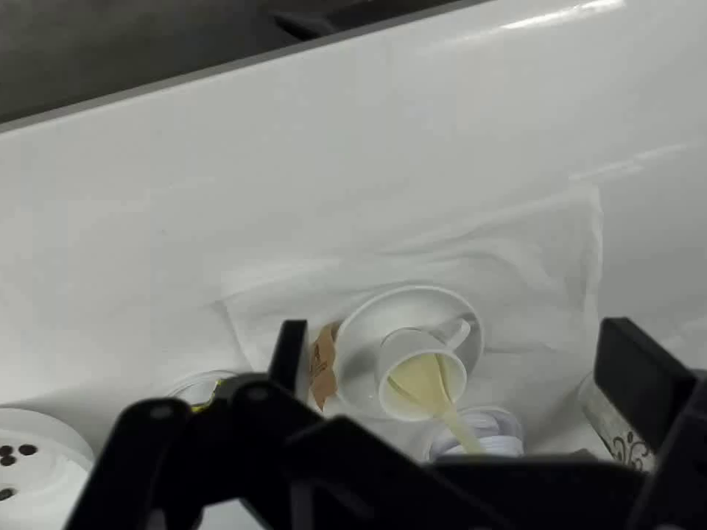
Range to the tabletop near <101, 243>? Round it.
0.33m
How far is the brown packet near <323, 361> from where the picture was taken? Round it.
0.38m
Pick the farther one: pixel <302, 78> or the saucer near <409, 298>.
The saucer near <409, 298>
